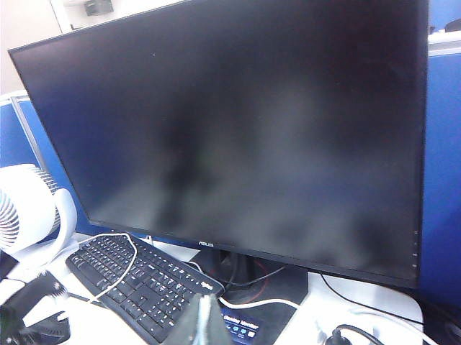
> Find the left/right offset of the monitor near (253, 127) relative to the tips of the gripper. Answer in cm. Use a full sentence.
The horizontal offset in the image from the tool tip to the monitor is 2.4cm to the right.
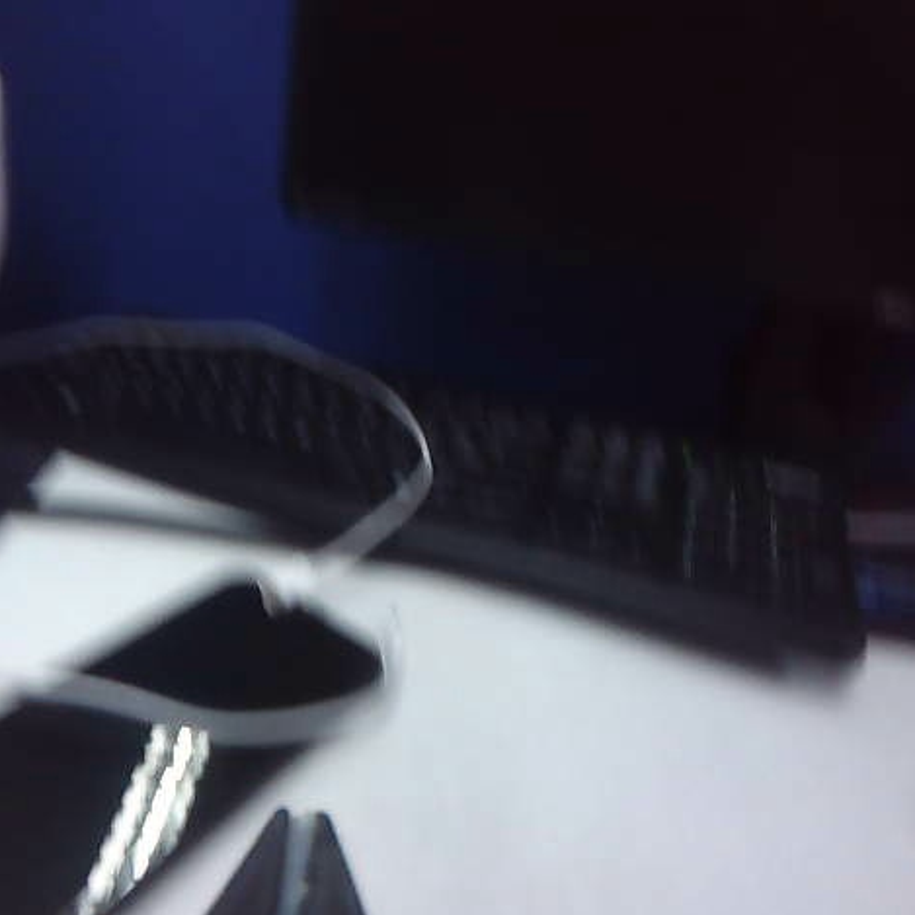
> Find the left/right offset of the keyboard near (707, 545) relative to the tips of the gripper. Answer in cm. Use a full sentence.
The horizontal offset in the image from the tool tip to the keyboard is 15.9cm to the right.
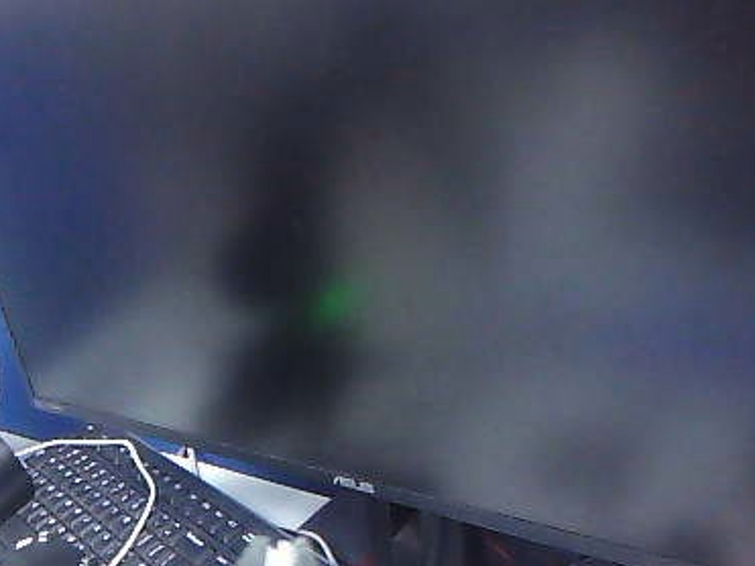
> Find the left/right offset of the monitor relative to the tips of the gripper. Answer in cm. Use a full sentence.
The horizontal offset in the image from the tool tip to the monitor is 5.9cm to the right.
